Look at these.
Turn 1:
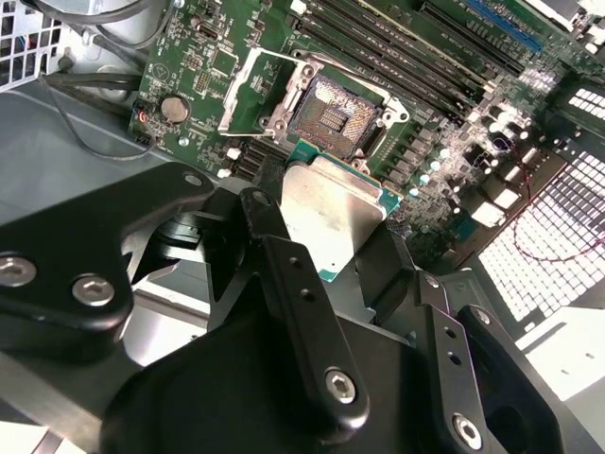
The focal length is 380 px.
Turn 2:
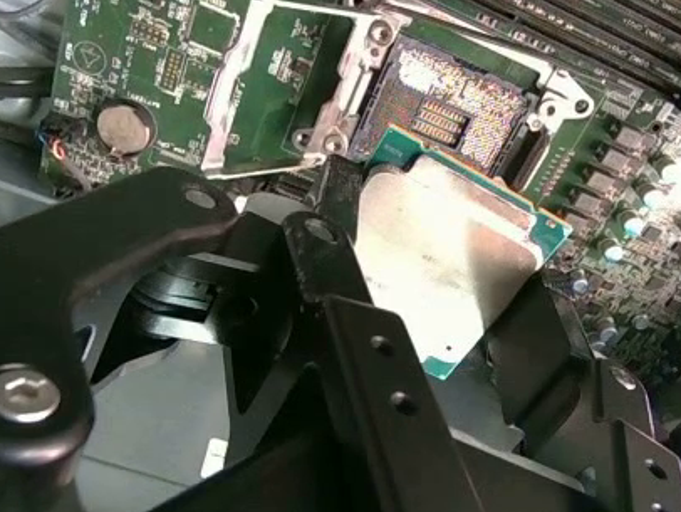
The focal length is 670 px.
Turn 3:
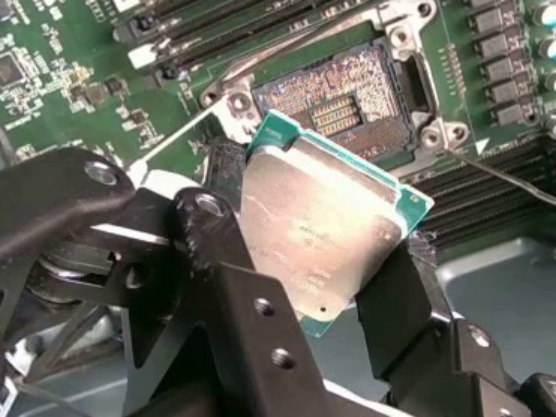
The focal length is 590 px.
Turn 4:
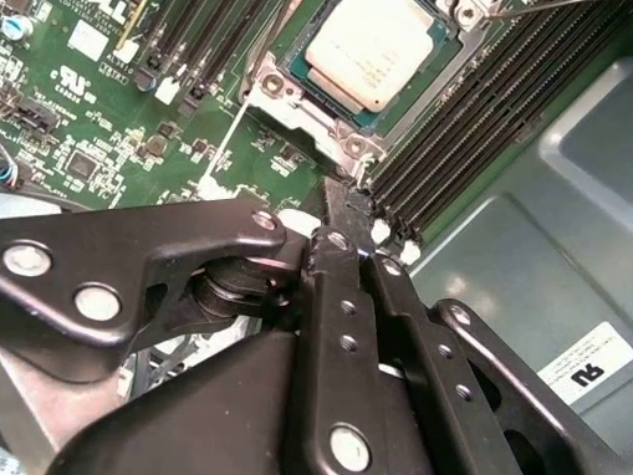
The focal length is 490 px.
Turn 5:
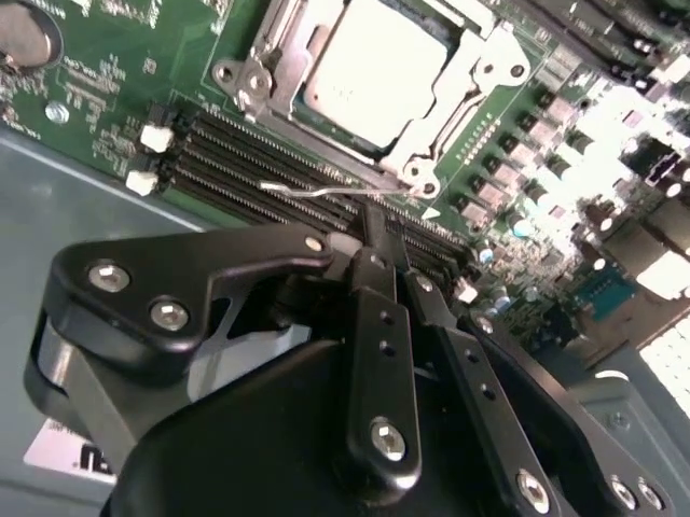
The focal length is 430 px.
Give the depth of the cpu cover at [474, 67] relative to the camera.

About 15.4 centimeters.

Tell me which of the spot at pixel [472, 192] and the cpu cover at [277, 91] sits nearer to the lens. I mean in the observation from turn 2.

The spot at pixel [472, 192] sits closer.

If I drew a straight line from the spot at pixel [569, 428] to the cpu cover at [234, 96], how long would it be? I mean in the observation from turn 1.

27.3 centimeters or so.

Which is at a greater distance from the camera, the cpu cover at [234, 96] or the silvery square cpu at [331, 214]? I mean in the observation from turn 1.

Looks like the cpu cover.

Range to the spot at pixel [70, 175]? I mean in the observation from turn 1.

Roughly 24.1 centimeters from the viewpoint.

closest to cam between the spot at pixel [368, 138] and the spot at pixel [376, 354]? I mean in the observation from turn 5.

The spot at pixel [376, 354] is closer.

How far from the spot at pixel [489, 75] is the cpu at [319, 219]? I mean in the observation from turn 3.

I'd say 14.3 centimeters.

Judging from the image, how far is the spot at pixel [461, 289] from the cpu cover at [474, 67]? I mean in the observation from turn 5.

Somewhere around 9.5 centimeters.

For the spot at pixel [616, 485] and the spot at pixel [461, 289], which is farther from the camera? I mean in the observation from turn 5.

Looks like the spot at pixel [461, 289].

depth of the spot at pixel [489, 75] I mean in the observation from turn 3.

24.9 centimeters, roughly.

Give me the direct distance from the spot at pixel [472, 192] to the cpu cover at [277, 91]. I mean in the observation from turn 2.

That's roughly 14.2 centimeters.

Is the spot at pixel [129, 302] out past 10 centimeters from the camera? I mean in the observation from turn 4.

Nope.

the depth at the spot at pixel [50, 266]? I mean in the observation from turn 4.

About 7.0 centimeters.

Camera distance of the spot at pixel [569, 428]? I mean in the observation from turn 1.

About 8.4 centimeters.

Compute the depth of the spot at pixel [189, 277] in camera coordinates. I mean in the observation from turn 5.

Approximately 8.1 centimeters.

